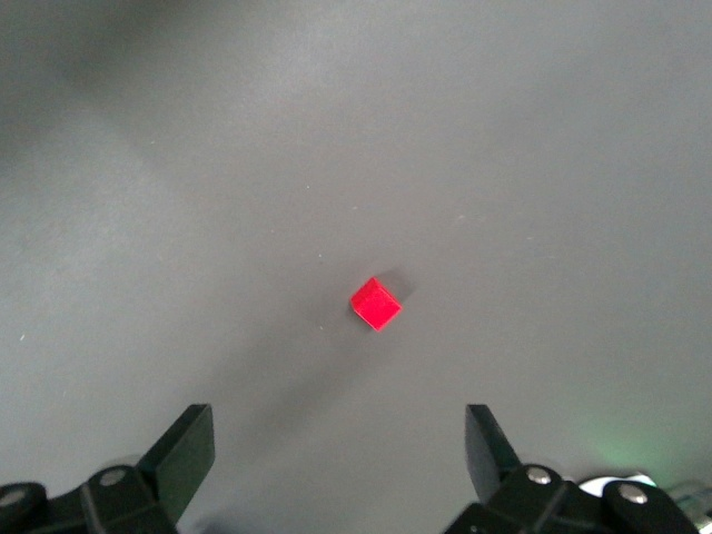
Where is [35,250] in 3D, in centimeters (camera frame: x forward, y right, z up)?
(39.8, -30.3, 1.7)

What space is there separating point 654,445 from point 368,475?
420mm

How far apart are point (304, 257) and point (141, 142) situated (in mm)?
183

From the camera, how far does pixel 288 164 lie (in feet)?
1.365

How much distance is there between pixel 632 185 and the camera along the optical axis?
19.19 inches

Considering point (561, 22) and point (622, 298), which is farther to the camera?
point (622, 298)

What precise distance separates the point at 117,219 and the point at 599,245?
20.46 inches

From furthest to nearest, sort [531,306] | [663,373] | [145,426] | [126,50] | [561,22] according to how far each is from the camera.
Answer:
1. [663,373]
2. [531,306]
3. [145,426]
4. [561,22]
5. [126,50]

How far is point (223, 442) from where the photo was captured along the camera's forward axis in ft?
1.610

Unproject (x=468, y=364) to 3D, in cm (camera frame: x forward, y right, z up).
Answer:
(51.9, 13.3, -11.5)

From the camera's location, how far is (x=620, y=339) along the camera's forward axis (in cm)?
54.8

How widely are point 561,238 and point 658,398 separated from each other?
29.7 centimetres

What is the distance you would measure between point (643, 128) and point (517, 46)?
177 mm

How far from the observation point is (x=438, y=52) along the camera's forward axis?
411 millimetres

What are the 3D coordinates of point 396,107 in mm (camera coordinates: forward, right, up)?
(418, 37, 157)

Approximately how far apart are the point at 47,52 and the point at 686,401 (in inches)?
33.26

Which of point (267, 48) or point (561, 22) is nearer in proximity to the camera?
point (267, 48)

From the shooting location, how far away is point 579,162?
46.8 cm

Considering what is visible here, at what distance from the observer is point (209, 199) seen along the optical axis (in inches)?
16.24

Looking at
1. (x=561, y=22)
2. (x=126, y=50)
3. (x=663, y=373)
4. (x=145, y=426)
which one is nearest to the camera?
(x=126, y=50)

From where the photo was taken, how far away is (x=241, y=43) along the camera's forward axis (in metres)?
0.379

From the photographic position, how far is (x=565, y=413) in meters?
0.568

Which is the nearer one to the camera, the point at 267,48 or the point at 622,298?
the point at 267,48
